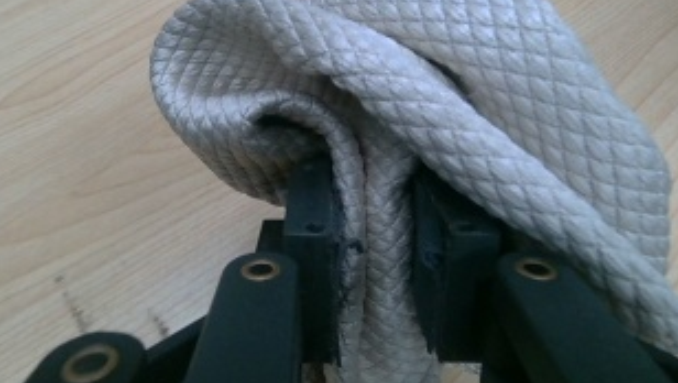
How far is it from the spot at (x=172, y=247) over to the grey quilted cloth at pixel (x=428, y=113)?
Answer: 12.2 cm
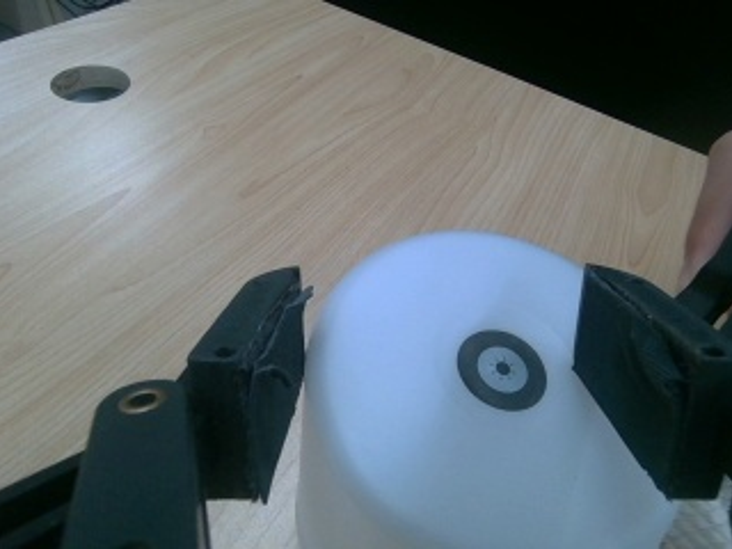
How far is it from the table at pixel (x=131, y=229) over to the spot at (x=664, y=426)?
Answer: 26.7 cm
